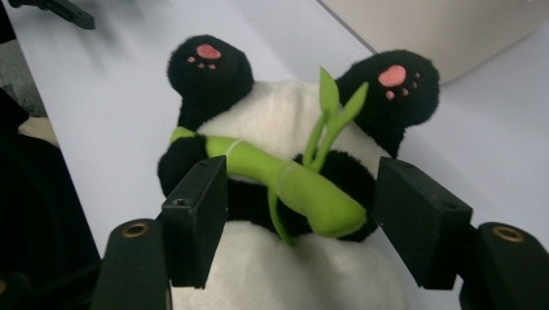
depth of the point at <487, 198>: 22.3 cm.
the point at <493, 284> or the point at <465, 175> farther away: The point at <465, 175>.
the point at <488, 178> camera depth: 22.9 cm.
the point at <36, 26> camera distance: 38.4 cm.
